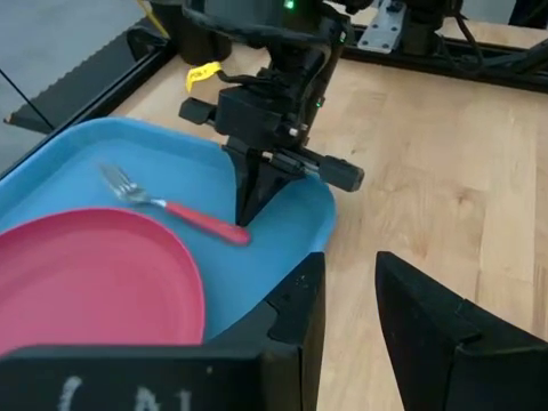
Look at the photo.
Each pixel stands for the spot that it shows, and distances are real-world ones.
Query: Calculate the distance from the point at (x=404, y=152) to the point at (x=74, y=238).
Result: 35.6 centimeters
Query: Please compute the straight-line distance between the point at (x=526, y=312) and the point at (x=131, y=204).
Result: 39.5 centimeters
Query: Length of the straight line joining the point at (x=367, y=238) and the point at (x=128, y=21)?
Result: 299.1 centimeters
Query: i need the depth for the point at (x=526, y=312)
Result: 28.4 centimeters
